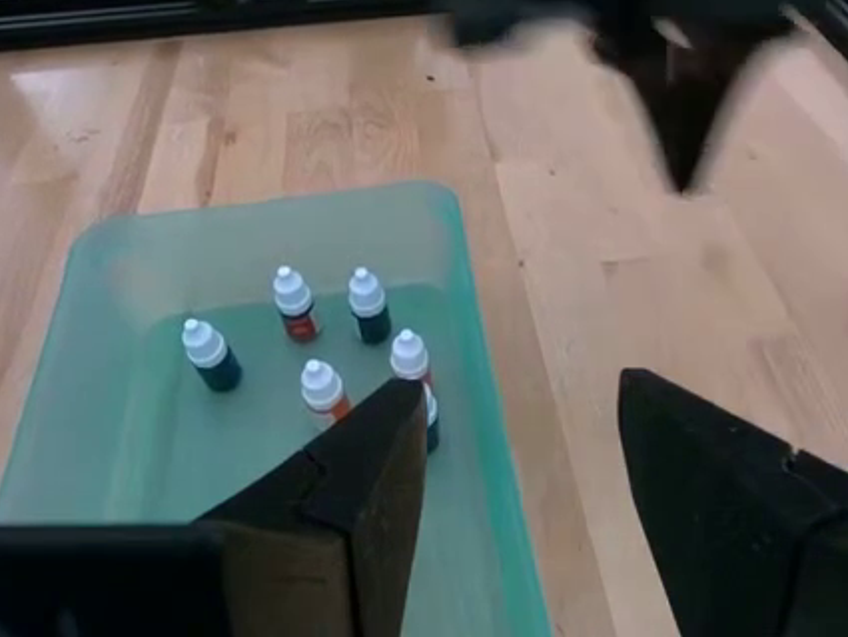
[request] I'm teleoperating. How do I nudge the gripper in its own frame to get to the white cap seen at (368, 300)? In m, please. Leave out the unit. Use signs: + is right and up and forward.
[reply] [-0.059, -0.067, 0.203]
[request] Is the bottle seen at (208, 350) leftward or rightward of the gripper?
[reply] left
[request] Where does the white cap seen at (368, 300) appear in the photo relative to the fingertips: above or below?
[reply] Above.
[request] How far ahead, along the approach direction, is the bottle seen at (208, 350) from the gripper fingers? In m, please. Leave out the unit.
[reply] 0.175
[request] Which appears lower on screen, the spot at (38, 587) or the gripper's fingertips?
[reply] The spot at (38, 587).
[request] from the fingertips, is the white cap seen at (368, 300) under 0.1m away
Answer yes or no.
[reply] No.
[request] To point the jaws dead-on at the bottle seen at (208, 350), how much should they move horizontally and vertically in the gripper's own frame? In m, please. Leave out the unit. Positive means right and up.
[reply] [-0.131, -0.081]
